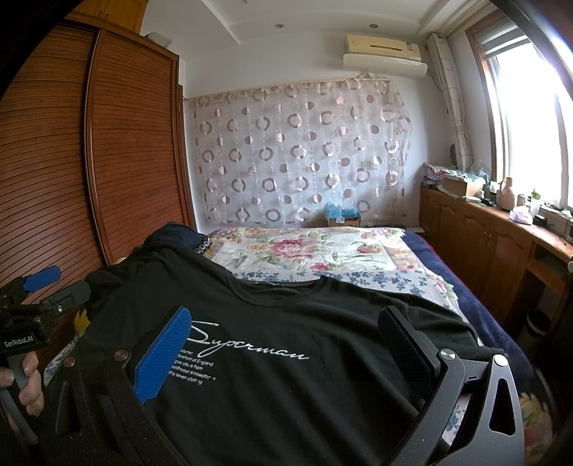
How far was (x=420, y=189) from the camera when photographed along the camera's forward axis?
6.267 feet

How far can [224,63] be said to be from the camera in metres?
1.666

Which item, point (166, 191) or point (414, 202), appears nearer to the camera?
point (166, 191)

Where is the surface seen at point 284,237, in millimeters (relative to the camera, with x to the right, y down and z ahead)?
(-28, -46, 1504)

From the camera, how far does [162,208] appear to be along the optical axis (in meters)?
1.103

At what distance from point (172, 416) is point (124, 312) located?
0.688 feet

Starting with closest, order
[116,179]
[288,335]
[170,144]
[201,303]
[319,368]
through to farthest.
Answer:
[319,368], [288,335], [201,303], [116,179], [170,144]

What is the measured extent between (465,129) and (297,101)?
61.95 inches

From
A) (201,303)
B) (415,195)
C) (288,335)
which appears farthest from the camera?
(415,195)

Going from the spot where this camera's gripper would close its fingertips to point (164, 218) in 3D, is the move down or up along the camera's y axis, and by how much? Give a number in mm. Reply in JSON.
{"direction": "up", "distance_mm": 178}

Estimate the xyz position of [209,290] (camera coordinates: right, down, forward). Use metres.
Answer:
(-0.151, 0.088, 0.404)

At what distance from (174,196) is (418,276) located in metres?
1.296

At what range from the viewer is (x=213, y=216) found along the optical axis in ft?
7.569

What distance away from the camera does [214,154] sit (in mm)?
2045

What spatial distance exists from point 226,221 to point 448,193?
6.996 ft

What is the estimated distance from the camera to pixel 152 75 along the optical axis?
2.633ft

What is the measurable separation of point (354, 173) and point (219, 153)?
1.322 metres

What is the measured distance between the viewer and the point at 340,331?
294 mm

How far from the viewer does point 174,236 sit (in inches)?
18.45

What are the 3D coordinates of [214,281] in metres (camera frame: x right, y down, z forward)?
(-0.146, 0.073, 0.423)

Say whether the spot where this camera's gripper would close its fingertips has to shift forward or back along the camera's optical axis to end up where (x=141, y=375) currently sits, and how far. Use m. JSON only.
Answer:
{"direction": "back", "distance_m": 0.071}

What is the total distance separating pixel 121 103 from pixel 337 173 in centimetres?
181.9

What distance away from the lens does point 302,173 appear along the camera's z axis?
204.2 centimetres

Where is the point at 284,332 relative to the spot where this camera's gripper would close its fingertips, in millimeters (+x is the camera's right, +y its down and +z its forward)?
(-7, 92, 180)

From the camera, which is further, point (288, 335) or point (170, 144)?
point (170, 144)

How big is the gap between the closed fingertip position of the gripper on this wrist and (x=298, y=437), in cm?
14.9

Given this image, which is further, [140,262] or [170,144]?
[170,144]
